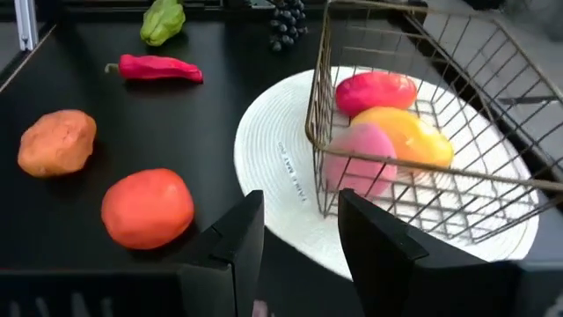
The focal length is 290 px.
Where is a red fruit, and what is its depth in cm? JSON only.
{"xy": [147, 203], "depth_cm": 23.6}
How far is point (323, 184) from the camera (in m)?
0.325
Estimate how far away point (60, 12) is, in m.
0.563
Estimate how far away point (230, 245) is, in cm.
6.6
